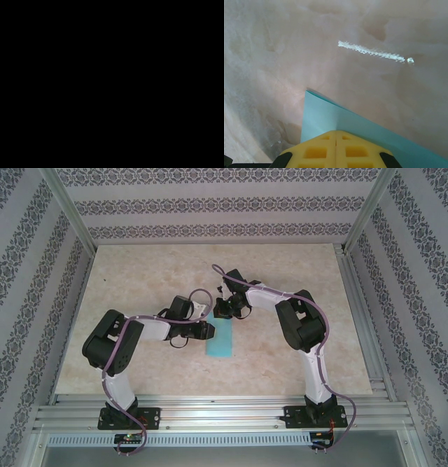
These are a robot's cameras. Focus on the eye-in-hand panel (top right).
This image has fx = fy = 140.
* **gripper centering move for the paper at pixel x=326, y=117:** Left 1 cm / up 1 cm
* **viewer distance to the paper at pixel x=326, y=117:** 10 cm
